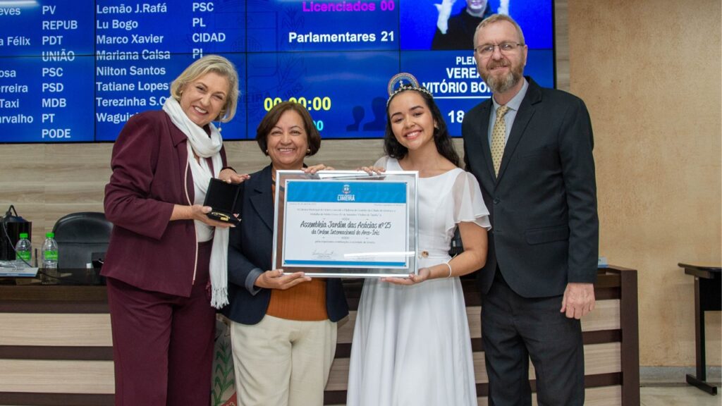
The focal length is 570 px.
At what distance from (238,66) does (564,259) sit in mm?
3102

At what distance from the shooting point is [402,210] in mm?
1877

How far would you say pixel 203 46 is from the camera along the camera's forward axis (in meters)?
4.32

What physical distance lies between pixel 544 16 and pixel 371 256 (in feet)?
10.4

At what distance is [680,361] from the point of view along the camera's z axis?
453 cm

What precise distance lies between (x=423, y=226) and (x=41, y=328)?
1688 millimetres

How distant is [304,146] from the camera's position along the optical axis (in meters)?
2.10

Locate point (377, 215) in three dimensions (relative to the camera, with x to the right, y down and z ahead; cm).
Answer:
(6, 4, 189)

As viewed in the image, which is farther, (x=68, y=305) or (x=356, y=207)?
(x=68, y=305)

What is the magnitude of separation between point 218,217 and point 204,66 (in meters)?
0.59

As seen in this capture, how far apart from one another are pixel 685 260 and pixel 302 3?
11.9ft

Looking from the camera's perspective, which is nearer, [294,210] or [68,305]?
[294,210]

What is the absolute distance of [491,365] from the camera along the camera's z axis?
213 cm

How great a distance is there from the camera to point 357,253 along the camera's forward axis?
73.9 inches

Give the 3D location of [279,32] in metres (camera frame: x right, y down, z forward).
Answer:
(-0.62, -1.30, 4.32)

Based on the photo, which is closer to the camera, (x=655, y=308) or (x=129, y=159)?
(x=129, y=159)

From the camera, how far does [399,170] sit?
2.11 meters

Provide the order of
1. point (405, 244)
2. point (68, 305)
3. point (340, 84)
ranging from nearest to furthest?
1. point (405, 244)
2. point (68, 305)
3. point (340, 84)

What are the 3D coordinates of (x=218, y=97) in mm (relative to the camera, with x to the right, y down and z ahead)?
(-530, -393, 2109)

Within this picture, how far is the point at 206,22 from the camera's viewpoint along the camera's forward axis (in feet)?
14.2

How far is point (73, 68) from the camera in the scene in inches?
172

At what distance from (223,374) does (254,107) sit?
2.50 m

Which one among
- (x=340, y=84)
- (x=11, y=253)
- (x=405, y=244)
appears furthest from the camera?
(x=340, y=84)
